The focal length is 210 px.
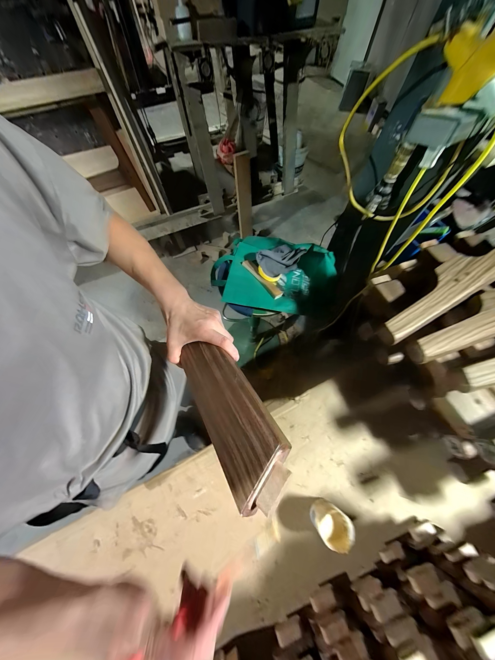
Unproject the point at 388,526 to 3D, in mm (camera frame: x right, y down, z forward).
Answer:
(316, 441, 471)

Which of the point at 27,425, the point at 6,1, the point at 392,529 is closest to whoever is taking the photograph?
the point at 27,425

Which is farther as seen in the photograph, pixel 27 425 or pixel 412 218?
pixel 412 218

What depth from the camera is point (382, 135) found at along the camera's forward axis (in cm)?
48.8

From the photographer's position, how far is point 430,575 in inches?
14.34

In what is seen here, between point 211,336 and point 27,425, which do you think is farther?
point 211,336

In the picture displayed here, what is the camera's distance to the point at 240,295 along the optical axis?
2.377 ft

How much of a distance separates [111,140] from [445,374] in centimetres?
190.5

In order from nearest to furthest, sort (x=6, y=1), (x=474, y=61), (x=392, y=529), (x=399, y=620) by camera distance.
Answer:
(x=474, y=61)
(x=399, y=620)
(x=392, y=529)
(x=6, y=1)

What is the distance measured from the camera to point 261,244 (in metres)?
0.811

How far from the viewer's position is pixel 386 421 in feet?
1.773

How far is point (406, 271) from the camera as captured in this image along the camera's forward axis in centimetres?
51.1

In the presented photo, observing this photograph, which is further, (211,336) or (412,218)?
(412,218)

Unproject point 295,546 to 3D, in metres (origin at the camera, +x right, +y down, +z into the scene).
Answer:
(0.104, 0.472, 0.459)

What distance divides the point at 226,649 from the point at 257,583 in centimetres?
10.8

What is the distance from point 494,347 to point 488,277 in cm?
15.4

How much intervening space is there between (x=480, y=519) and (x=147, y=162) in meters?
2.044

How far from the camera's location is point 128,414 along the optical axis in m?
0.341

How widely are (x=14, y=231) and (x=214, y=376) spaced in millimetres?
267

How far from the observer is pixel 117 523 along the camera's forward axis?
47.5 centimetres

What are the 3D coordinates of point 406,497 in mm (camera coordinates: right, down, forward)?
(377, 395, 497)

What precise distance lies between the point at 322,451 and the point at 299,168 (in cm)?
240.2

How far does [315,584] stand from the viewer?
433mm
